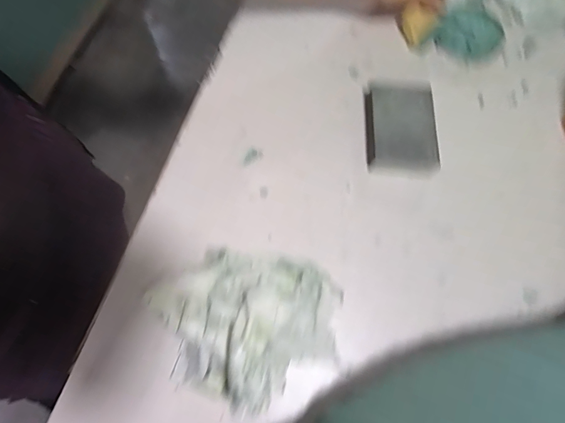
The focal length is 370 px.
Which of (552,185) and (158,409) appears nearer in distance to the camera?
(158,409)

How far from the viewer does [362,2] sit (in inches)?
18.43

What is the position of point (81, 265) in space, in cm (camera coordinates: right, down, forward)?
(-28.7, 7.7, 52.5)

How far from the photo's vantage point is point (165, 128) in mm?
1514

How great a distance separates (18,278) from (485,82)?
65.5 cm

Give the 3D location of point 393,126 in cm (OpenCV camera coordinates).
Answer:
(11.9, -9.2, 39.3)

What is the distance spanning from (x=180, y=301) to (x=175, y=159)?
18.4 centimetres

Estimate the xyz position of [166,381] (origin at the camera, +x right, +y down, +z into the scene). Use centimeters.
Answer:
(-10.2, 14.9, 32.1)

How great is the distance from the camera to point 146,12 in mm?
1589

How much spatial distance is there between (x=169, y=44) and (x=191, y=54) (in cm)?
10.4

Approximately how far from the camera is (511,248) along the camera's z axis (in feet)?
1.233

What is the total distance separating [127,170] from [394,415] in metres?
1.378

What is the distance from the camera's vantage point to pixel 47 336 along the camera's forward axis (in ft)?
1.652

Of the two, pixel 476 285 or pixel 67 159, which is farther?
pixel 67 159

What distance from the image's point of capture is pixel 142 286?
35.5cm

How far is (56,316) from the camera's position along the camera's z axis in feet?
1.687

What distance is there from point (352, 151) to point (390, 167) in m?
0.046

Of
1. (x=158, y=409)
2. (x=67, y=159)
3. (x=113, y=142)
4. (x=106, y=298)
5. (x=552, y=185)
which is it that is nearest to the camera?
(x=158, y=409)

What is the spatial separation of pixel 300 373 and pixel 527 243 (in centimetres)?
26.6

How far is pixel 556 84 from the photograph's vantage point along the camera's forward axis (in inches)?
18.35

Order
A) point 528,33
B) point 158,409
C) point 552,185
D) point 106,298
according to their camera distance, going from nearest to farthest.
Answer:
1. point 158,409
2. point 106,298
3. point 552,185
4. point 528,33

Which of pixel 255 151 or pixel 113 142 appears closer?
pixel 255 151

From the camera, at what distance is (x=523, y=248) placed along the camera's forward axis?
37.6 cm
